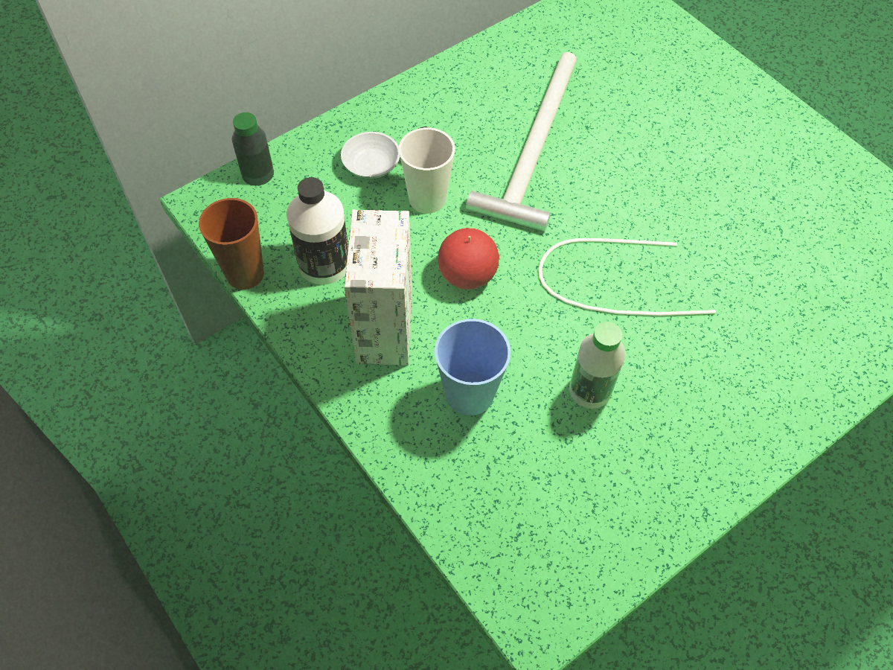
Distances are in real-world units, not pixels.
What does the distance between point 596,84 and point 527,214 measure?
29.0cm

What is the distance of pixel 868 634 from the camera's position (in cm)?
155.4

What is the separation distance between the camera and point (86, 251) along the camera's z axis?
76.72 inches

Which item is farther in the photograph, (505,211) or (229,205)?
(505,211)

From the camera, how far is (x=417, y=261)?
1175 millimetres

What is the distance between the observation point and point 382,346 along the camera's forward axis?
41.66 inches

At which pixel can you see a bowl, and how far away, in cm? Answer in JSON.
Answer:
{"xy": [370, 155], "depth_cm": 126.2}

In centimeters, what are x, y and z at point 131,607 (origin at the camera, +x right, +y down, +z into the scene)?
(-41.7, 36.0, 119.3)

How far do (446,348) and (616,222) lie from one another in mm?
338

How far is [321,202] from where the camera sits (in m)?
1.053

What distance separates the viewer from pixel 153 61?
4.193 ft

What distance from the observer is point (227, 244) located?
1.050 meters

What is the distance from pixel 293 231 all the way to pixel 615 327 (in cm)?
39.6

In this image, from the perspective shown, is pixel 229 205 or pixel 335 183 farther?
pixel 335 183

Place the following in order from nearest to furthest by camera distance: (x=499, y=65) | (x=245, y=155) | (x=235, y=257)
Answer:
(x=235, y=257)
(x=245, y=155)
(x=499, y=65)

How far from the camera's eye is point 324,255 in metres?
1.103

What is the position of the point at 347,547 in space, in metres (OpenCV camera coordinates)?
(-0.179, 0.382, 1.623)

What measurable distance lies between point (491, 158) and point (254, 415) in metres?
0.769
